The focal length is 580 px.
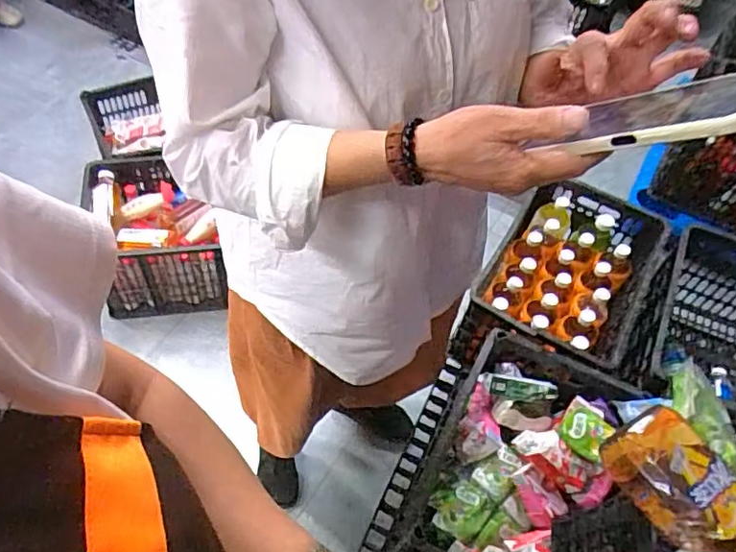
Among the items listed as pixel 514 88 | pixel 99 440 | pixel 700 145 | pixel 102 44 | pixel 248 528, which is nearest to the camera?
pixel 99 440

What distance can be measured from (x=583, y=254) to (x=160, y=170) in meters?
1.169

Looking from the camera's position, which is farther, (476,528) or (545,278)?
(545,278)

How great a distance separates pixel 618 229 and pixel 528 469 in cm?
68.3

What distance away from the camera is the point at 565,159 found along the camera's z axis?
1.506ft

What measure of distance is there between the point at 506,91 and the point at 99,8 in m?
1.913

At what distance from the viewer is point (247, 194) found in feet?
1.801

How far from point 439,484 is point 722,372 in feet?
2.608

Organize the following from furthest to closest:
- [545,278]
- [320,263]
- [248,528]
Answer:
[545,278]
[320,263]
[248,528]

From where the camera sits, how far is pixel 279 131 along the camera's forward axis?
21.32 inches

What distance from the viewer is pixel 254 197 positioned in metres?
0.549

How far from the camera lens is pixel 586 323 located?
133.9 centimetres

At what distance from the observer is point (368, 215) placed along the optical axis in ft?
2.028

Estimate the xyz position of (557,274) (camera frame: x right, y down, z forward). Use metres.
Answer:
(0.448, 0.001, 1.433)

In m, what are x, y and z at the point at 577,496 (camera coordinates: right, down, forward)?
(0.401, 0.428, 1.117)

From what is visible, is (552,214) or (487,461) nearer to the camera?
(487,461)

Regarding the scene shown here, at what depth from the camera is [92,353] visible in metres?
0.306

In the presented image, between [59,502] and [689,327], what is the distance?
1728 mm

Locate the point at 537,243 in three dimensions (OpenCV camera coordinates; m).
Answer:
(0.405, -0.073, 1.455)

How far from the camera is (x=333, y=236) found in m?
0.645

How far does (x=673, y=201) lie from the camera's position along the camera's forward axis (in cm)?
187.8

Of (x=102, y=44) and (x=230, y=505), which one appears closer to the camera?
(x=230, y=505)

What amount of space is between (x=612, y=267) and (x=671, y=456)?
86.3 cm
